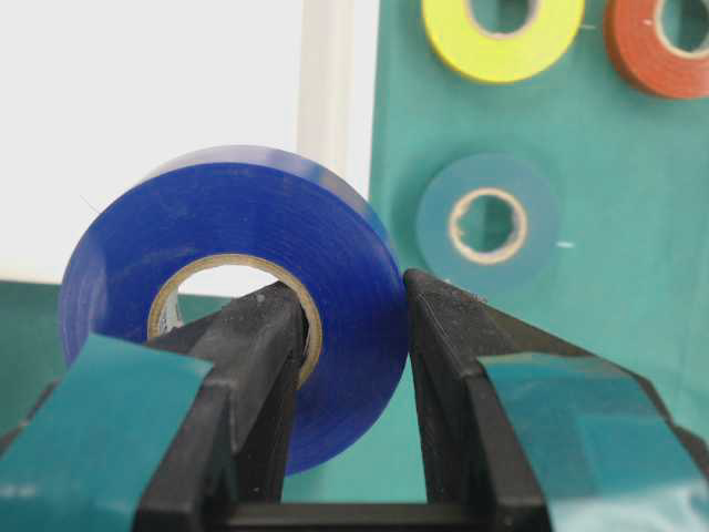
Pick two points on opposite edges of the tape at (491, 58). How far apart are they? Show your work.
Physical span ≈ 6.8 cm
Opposite edges: (430, 41), (572, 41)
Span in pixels = 572 - 430 = 142 px
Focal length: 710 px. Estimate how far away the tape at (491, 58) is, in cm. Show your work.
Depth = focal length × physical span / span in pixels = 710 × 6.8 / 142 = 34.0 cm
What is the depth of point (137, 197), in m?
0.135
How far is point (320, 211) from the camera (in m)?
0.138
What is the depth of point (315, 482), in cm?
39.7
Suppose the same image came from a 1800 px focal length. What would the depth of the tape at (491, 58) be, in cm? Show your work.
Depth = focal length × physical span / span in pixels = 1800 × 6.8 / 142 = 86.2 cm
